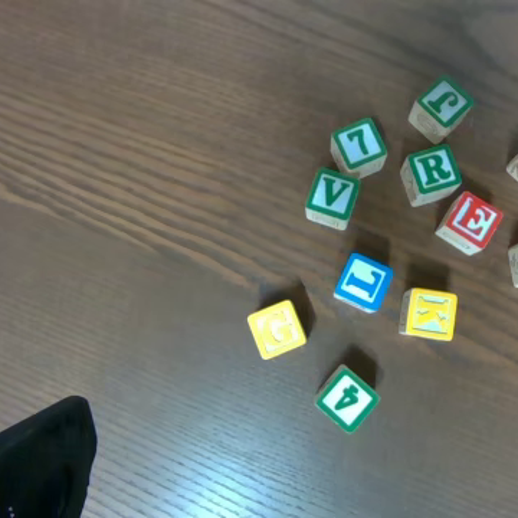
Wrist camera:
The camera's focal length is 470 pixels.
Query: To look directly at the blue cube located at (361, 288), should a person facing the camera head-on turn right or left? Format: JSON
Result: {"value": "left"}
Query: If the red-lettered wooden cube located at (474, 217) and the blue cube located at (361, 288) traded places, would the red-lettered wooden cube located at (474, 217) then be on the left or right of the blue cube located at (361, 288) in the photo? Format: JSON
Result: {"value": "left"}
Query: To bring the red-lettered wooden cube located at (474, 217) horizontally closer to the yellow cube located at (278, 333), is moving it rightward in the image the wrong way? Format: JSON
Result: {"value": "yes"}
